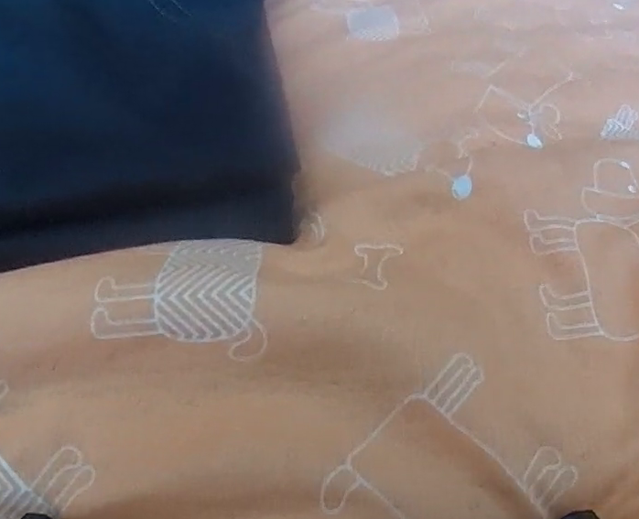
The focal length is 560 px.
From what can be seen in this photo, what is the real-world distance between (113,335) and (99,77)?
0.109m

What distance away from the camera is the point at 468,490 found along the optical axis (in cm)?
9.8

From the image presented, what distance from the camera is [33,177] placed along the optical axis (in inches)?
5.77

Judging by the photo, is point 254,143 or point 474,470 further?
point 254,143

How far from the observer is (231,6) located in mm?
218

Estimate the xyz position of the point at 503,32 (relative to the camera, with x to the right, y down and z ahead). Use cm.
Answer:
(7.9, -10.3, 22.7)

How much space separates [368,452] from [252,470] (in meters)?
0.022

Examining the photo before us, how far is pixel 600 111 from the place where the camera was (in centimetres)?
18.4

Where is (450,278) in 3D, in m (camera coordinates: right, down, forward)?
(0.031, 0.004, 0.131)

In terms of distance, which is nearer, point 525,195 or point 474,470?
point 474,470

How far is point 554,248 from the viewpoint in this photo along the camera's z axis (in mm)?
138

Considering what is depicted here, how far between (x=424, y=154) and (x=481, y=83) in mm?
51

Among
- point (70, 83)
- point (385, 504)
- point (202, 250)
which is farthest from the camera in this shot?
point (70, 83)

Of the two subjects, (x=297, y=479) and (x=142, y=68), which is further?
(x=142, y=68)

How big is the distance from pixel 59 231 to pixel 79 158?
2.6cm

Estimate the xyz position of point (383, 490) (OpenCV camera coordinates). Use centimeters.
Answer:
(1.2, 4.2, 9.8)

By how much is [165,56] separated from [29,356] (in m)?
0.123

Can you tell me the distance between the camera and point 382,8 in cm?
24.8

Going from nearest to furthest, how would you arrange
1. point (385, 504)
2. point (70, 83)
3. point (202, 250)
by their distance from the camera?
1. point (385, 504)
2. point (202, 250)
3. point (70, 83)

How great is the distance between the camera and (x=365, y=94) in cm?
19.5

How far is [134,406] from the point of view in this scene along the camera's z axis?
0.355 feet

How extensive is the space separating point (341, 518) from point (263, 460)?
1.8 centimetres

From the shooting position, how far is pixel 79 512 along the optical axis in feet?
0.311
